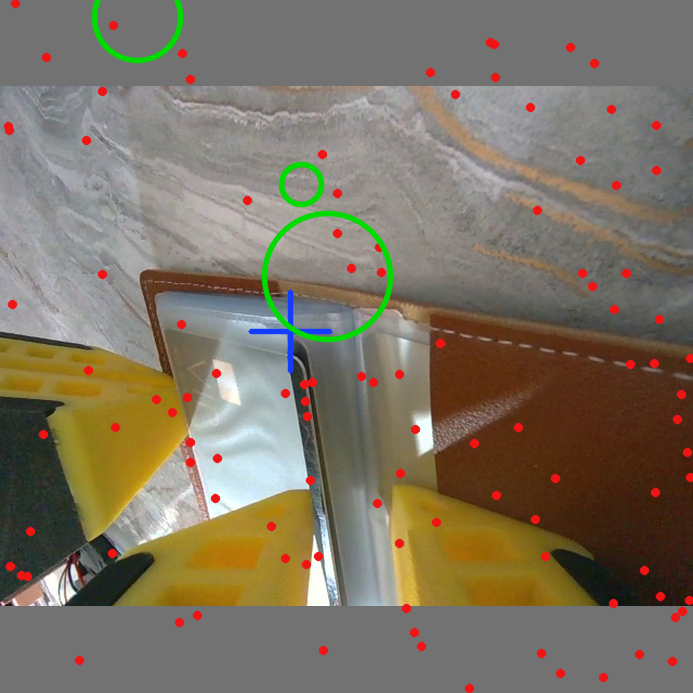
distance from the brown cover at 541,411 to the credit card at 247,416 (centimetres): 7
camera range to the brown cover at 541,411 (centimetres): 6
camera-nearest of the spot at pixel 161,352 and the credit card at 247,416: credit card at 247,416
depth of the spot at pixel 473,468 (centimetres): 8
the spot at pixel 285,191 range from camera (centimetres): 9
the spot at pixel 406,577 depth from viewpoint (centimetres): 7
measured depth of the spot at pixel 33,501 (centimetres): 10
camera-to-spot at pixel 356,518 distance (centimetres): 10
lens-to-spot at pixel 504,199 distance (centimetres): 6
